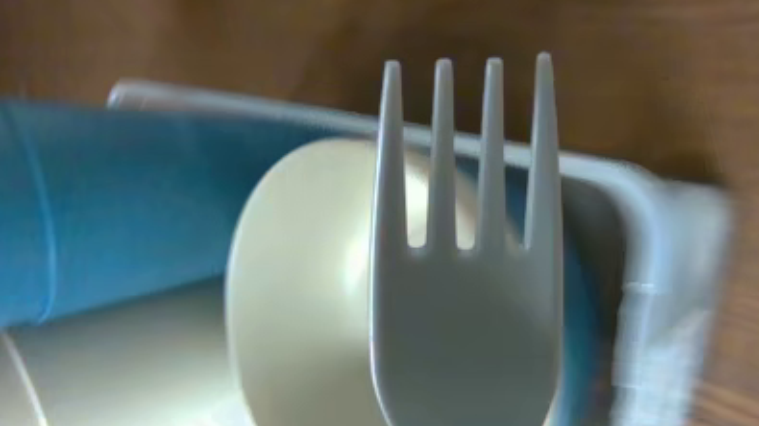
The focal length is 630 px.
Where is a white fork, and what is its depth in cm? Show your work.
Position in the image: (467, 311)
Edges: (371, 333), (560, 333)
Apparent size = 560 − 371 = 189 px
Actual size ≈ 2.7 cm
Distance = focal length × actual size ÷ apparent size = 630 × 2.7 ÷ 189 = 9.0 cm
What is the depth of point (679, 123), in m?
0.242
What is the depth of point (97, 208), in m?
0.238
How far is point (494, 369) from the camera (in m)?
0.089
